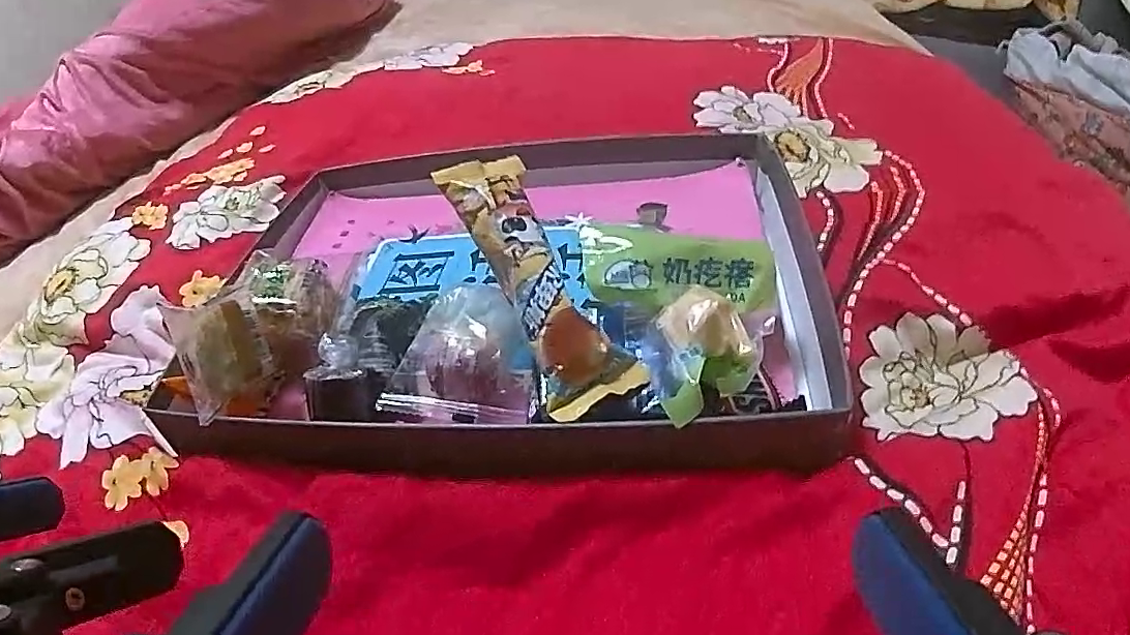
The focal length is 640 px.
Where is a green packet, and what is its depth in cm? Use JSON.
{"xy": [634, 264], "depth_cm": 24.4}
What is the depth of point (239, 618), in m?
0.07
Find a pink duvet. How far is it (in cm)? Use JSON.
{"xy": [232, 21], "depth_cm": 67.6}
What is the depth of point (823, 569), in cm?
18.6
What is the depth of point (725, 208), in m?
0.35
